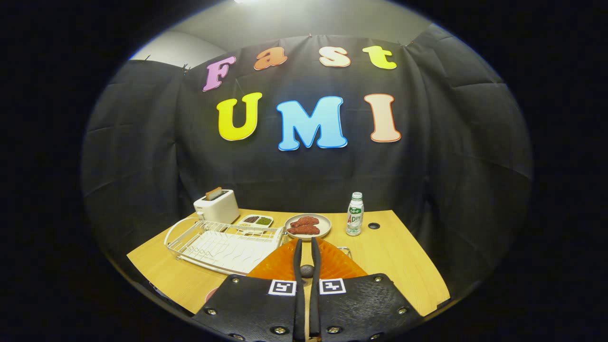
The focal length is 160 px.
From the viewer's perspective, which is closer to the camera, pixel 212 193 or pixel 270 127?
pixel 212 193

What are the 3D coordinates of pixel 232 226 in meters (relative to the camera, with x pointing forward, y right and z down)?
(0.558, -0.311, 0.234)

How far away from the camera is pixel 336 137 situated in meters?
0.74

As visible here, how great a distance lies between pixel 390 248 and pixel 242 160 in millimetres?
870

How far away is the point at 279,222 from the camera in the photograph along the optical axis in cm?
71.2

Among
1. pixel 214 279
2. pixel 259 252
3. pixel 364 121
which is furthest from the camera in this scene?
pixel 364 121

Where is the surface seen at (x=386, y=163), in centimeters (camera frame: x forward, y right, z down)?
(72.7, 40.0, -8.3)

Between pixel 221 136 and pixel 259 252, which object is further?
pixel 221 136

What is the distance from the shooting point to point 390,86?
2.056 feet

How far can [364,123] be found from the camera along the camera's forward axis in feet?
2.30

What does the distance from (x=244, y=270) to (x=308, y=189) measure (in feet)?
1.81

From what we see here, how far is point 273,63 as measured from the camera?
684 millimetres

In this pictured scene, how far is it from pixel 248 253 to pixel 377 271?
0.43 metres

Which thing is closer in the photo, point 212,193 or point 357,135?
point 212,193

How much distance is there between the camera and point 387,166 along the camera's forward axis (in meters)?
0.73

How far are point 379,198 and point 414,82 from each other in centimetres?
84.5

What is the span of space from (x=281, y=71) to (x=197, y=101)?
664mm

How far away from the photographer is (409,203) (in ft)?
2.48

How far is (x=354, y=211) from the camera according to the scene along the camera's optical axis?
0.54m

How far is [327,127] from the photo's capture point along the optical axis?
734 mm

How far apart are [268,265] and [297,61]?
1030mm

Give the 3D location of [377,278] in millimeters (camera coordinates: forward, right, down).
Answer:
(63, 39, 65)

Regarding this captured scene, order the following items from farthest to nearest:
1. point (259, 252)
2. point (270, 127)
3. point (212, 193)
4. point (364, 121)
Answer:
point (270, 127), point (364, 121), point (212, 193), point (259, 252)
